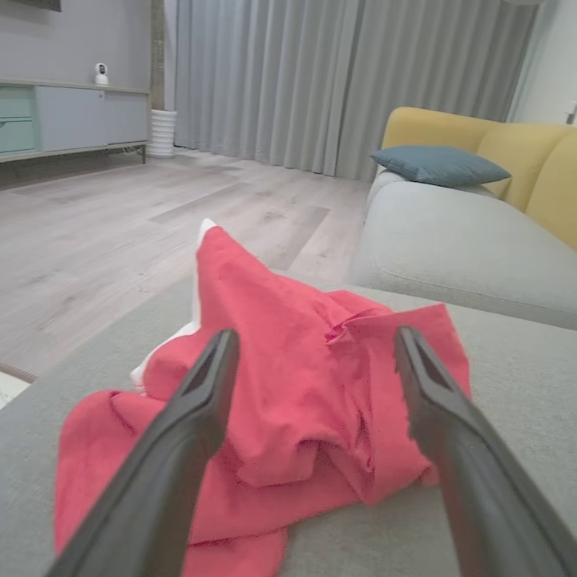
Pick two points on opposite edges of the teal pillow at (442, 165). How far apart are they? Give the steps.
Physical size ≈ 63.6 cm
Opposite edges: (373, 154), (509, 177)
Size in pixels = √((509 - 373)² + (177 - 154)²) = 138 px
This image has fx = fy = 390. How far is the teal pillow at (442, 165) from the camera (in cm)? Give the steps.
Distance from the camera = focal length · physical size / size in pixels = 390 · 63.6 / 138 = 179.7 cm
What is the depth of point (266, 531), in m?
0.203
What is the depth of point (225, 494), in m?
0.199
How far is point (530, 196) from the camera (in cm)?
158.1
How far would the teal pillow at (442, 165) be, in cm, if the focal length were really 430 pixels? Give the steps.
Distance from the camera = focal length · physical size / size in pixels = 430 · 63.6 / 138 = 198.2 cm
